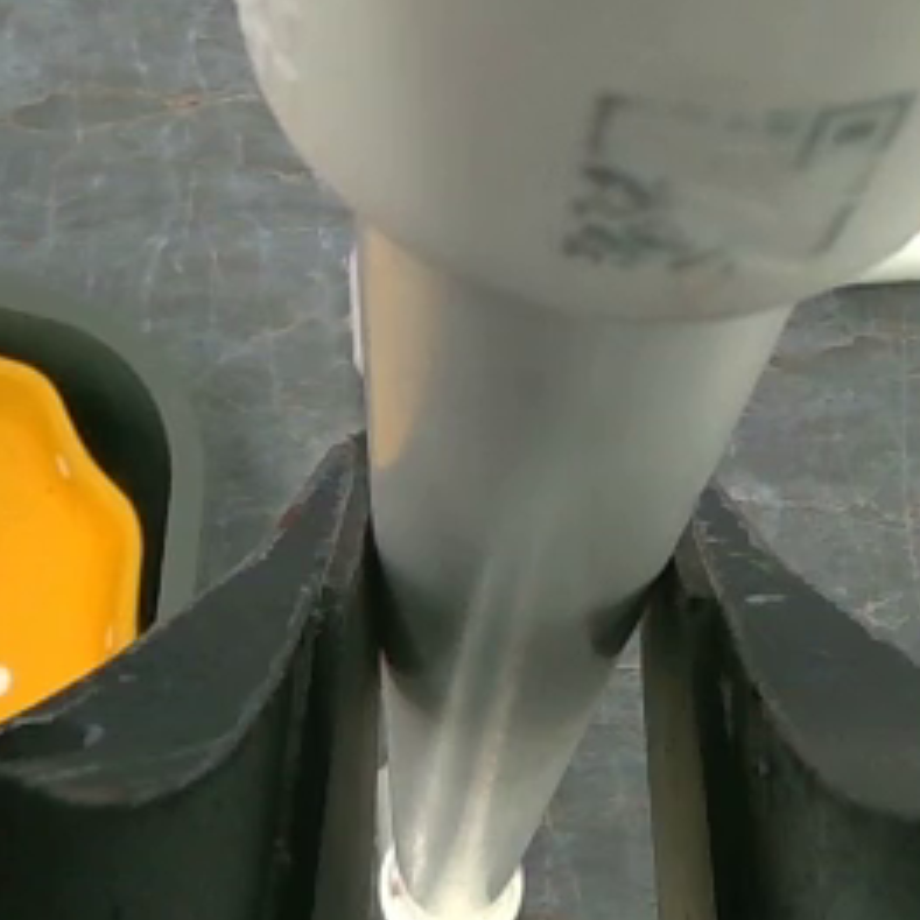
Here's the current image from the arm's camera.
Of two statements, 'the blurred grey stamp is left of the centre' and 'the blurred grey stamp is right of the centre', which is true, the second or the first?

The second.

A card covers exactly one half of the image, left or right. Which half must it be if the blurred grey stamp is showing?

Left.

